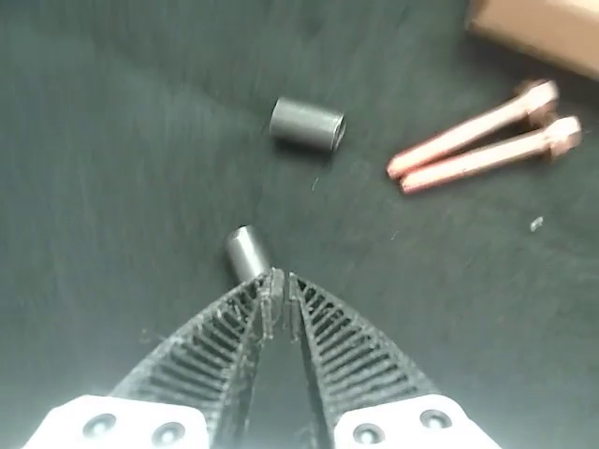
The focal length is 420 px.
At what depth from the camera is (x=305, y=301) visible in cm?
11.8

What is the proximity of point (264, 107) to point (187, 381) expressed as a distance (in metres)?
0.163

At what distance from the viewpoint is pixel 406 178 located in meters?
0.210

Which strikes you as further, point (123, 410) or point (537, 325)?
point (537, 325)

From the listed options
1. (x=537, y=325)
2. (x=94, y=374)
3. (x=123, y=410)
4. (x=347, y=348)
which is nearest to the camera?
(x=123, y=410)

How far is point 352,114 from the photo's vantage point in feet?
0.703

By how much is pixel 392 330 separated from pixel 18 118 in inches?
9.74

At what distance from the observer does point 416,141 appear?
0.208 m

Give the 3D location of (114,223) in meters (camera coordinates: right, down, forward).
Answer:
(-0.102, 0.003, 0.239)

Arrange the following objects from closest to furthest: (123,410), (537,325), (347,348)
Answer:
(123,410)
(347,348)
(537,325)

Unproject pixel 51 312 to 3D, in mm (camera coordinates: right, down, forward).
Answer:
(-140, 54, 243)

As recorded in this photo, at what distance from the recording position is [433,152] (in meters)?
0.205

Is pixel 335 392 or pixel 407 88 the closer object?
pixel 335 392

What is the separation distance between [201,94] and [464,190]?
14.5 centimetres

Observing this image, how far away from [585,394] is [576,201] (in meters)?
0.088

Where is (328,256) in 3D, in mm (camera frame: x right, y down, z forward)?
(17, 20, 225)

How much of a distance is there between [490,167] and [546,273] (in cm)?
5.6

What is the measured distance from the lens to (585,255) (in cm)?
19.6

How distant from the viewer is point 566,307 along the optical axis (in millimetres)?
198

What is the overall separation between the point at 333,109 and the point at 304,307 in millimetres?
130

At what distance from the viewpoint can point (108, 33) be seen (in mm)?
244

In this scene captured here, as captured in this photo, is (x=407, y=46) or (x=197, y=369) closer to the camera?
(x=197, y=369)

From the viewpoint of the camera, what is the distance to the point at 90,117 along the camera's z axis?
243 millimetres
